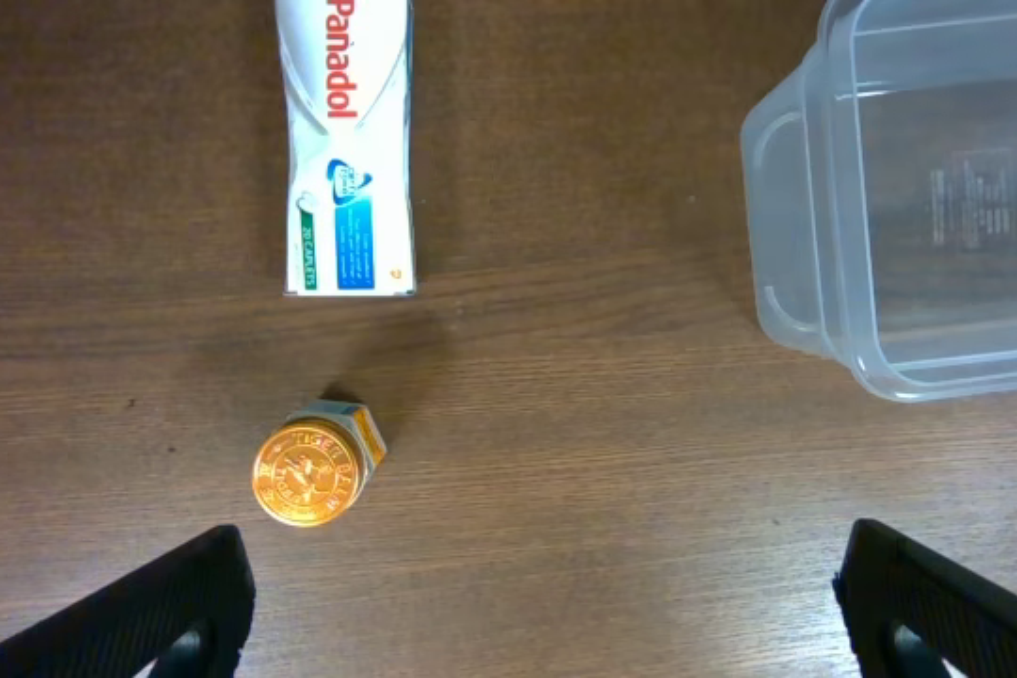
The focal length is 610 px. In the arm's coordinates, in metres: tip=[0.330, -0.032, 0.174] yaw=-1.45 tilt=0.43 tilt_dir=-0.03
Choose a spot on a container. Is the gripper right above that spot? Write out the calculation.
Container: at (950, 140)
Spot straight below the gripper: (522, 400)
Offset right in the image ≈ 0.203 m
Offset up in the image ≈ 0.126 m
Image right, in the arm's axes = (cos(yaw), sin(yaw)) = (cos(-1.45), sin(-1.45)) = (0.121, -0.993)
Image up, in the arm's axes = (-sin(yaw), cos(yaw)) = (0.993, 0.121)
Move = offset right × image right + offset up × image up = 0.203 × (0.121, -0.993) + 0.126 × (0.993, 0.121) = (0.150, -0.186) m
Goal = tip + move = (0.330, -0.032) + (0.150, -0.186) = (0.480, -0.218) m
Distance to move = √(0.150² + (-0.186)²) = 0.239 m
Lined up (within 0.02 m)? 0.239 ≥ 0.02, so no
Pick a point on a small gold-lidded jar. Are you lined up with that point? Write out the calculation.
Small gold-lidded jar: at (321, 454)
Spot straight below the gripper: (522, 400)
Offset right in the image ≈ -0.073 m
Offset up in the image ≈ -0.013 m
Image right, in the arm's axes = (cos(yaw), sin(yaw)) = (cos(-1.45), sin(-1.45)) = (0.121, -0.993)
Image up, in the arm's axes = (-sin(yaw), cos(yaw)) = (0.993, 0.121)
Move = offset right × image right + offset up × image up = -0.073 × (0.121, -0.993) + (-0.013) × (0.993, 0.121) = (-0.022, 0.071) m
Goal = tip + move = (0.330, -0.032) + (-0.022, 0.071) = (0.308, 0.039) m
Distance to move = √((-0.022)² + 0.071²) = 0.074 m
Lined up (within 0.02 m)? 0.074 ≥ 0.02, so no
